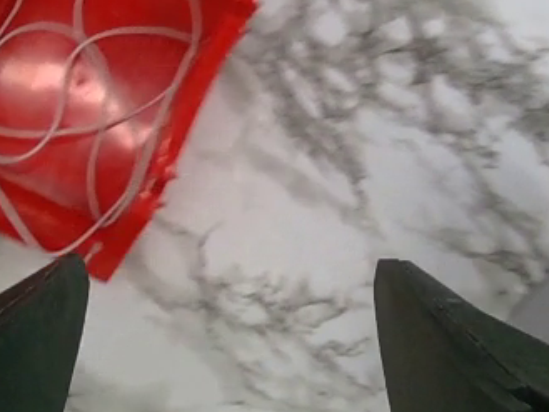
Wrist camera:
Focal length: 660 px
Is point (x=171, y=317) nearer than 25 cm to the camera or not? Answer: No.
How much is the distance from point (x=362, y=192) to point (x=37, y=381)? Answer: 29.7 cm.
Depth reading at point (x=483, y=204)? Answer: 41.4 cm.
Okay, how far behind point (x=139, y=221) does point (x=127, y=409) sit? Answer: 7.3 cm.
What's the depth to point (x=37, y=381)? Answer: 11.7 cm.
